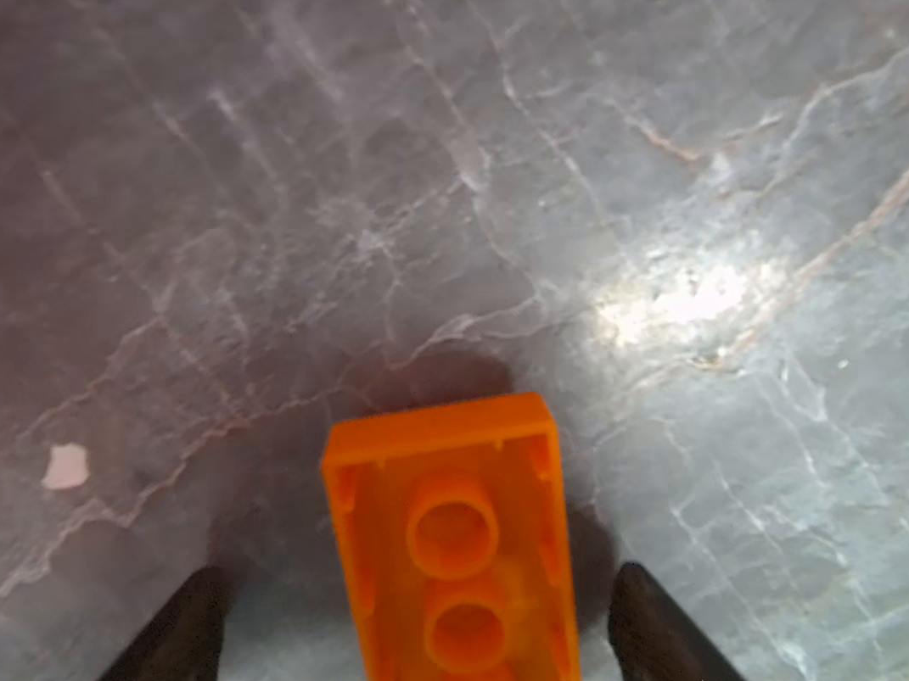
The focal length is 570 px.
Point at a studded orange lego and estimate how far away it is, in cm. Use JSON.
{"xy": [443, 479], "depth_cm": 7.9}
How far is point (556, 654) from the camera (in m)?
0.087
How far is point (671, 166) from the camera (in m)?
0.083
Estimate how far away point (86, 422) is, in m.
0.090
